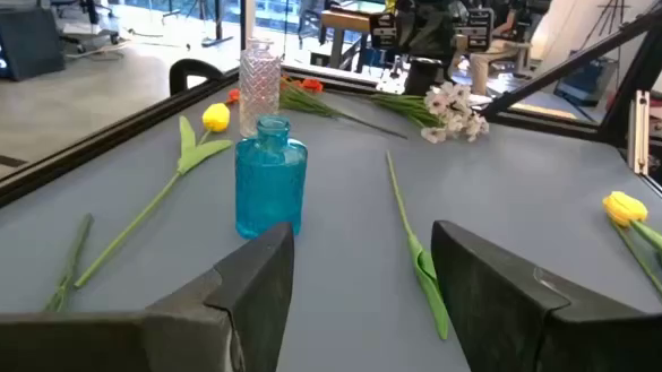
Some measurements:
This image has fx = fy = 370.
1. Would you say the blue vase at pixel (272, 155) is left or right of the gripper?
left
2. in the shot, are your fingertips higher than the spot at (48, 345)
yes
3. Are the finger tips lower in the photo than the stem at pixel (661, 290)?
no
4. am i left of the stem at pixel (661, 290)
yes
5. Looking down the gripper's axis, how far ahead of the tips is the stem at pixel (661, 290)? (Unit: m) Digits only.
0.192
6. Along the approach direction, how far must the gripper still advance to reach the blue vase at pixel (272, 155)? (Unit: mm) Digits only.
197
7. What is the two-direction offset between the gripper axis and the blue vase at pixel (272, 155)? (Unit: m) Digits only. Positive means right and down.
(-0.059, 0.034)
